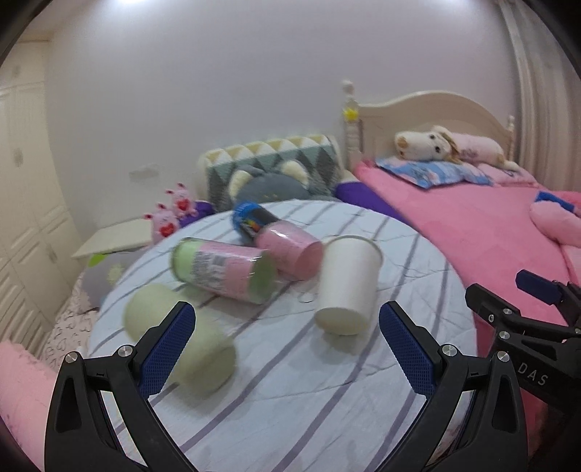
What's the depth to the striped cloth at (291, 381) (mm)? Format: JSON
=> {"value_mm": 170}
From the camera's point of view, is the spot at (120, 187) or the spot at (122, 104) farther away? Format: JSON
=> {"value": "spot at (120, 187)"}
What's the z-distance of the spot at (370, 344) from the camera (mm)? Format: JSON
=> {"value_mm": 188}
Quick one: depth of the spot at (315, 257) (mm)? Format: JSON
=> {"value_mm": 265}
